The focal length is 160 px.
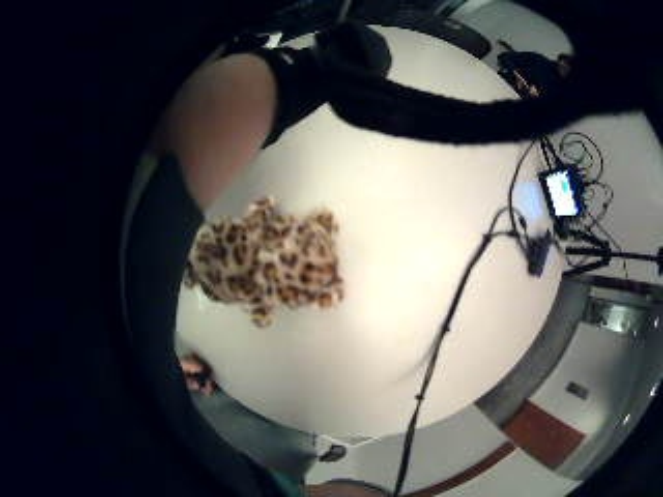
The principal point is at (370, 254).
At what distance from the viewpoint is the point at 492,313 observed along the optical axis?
0.225 meters

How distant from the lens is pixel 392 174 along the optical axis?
0.175 meters

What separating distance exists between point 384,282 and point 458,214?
0.141 metres

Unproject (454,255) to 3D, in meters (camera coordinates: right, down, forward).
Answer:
(0.117, 0.002, 0.203)

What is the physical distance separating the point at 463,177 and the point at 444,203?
0.202 feet

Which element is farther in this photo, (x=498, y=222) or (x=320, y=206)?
(x=498, y=222)

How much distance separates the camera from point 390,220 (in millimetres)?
176

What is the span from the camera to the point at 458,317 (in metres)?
0.213

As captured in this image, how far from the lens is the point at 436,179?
0.185m

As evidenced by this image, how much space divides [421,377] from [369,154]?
0.340 metres

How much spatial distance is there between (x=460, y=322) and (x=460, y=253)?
4.31 inches

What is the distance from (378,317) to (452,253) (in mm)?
132

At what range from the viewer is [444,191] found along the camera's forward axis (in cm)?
18.8

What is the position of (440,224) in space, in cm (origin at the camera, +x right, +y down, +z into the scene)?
(9.0, -3.8, 19.1)

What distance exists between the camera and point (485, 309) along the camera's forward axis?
222 mm

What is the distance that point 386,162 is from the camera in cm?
17.3

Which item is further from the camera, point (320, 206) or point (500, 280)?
point (500, 280)

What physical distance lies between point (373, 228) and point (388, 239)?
0.067ft

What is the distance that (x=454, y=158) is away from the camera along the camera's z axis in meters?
0.192

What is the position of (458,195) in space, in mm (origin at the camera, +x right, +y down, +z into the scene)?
(124, -83, 195)
